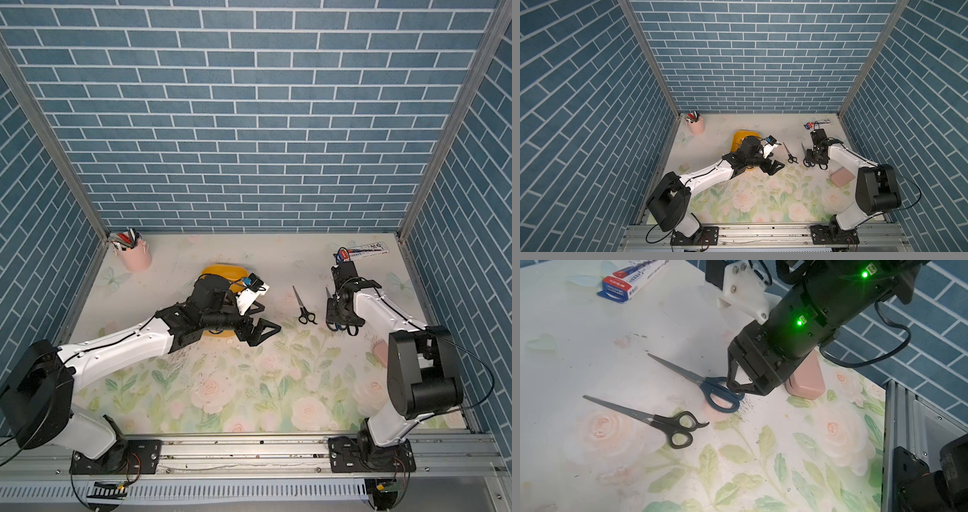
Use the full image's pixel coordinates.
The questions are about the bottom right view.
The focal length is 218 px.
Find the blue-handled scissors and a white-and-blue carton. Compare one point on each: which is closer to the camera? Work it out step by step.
Blue-handled scissors: pixel (714, 395), depth: about 34.8 cm
White-and-blue carton: pixel (633, 277), depth: about 41.2 cm
Compare the depths: 34.8 < 41.2
Answer: blue-handled scissors
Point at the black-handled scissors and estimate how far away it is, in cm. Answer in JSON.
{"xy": [673, 426], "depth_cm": 29.7}
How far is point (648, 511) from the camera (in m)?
0.241
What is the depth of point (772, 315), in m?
0.219
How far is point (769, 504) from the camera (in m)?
0.289
